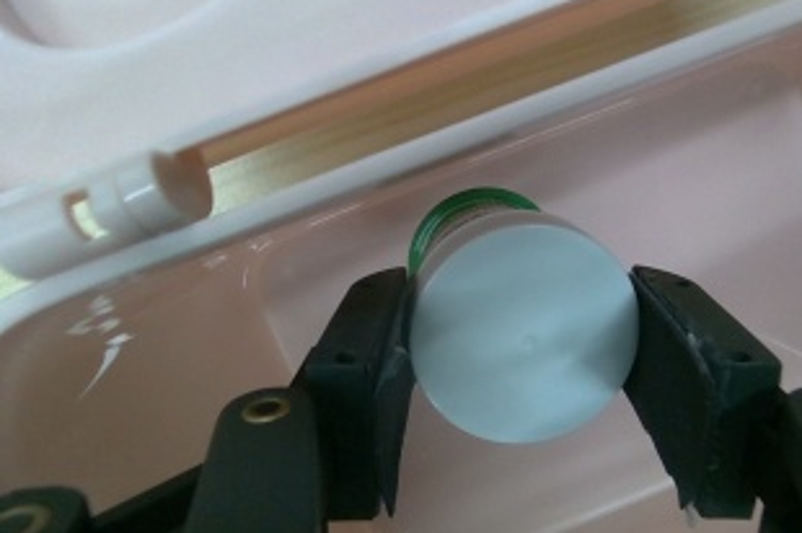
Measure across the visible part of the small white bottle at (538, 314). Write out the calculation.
Actual size ≈ 3.8 cm
Edges: (412, 314), (637, 314)
Size in pixels = 637 - 412 = 225 px
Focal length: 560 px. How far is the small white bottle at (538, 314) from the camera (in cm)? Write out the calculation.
Distance = focal length · actual size / size in pixels = 560 · 3.8 / 225 = 9.5 cm
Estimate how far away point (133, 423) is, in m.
0.108
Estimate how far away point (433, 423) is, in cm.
20.7
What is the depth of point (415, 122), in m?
0.185
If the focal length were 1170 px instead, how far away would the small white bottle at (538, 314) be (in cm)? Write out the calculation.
Distance = focal length · actual size / size in pixels = 1170 · 3.8 / 225 = 19.8 cm
